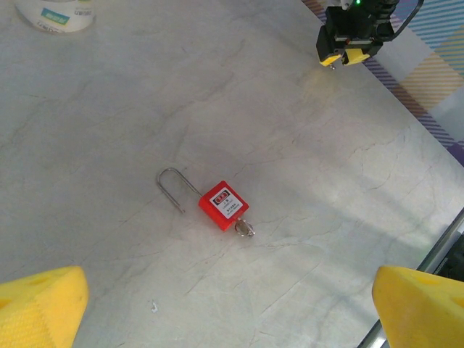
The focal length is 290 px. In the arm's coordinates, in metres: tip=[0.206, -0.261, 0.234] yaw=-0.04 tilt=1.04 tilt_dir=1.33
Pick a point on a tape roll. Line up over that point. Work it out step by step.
Tape roll: pixel (68, 16)
Spot straight below the gripper: (157, 327)
Offset right in the picture ≈ -0.167 m
Offset up in the picture ≈ 0.366 m
Picture right, in the arm's axes = (cos(yaw), sin(yaw)) = (cos(-0.04), sin(-0.04)) = (0.999, -0.040)
Picture up, in the arm's axes = (-sin(yaw), cos(yaw)) = (0.040, 0.999)
Move = offset right × picture right + offset up × picture up = -0.167 × (0.999, -0.040) + 0.366 × (0.040, 0.999) = (-0.152, 0.372) m
New position = tip + move = (0.206, -0.261) + (-0.152, 0.372) = (0.054, 0.111) m
Distance to move = √((-0.152)² + 0.372²) = 0.402 m
Lined up to begin with (within 0.02 m)? 0.402 ≥ 0.02, so no
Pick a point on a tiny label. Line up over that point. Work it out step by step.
Tiny label: pixel (225, 201)
Spot straight below the gripper: (157, 327)
Offset right in the picture ≈ 0.058 m
Offset up in the picture ≈ 0.127 m
Picture right, in the arm's axes = (cos(yaw), sin(yaw)) = (cos(-0.04), sin(-0.04)) = (0.999, -0.040)
Picture up, in the arm's axes = (-sin(yaw), cos(yaw)) = (0.040, 0.999)
Move = offset right × picture right + offset up × picture up = 0.058 × (0.999, -0.040) + 0.127 × (0.040, 0.999) = (0.063, 0.125) m
New position = tip + move = (0.206, -0.261) + (0.063, 0.125) = (0.269, -0.136) m
Distance to move = √(0.063² + 0.125²) = 0.140 m
Lined up to begin with (within 0.02 m)? 0.140 ≥ 0.02, so no
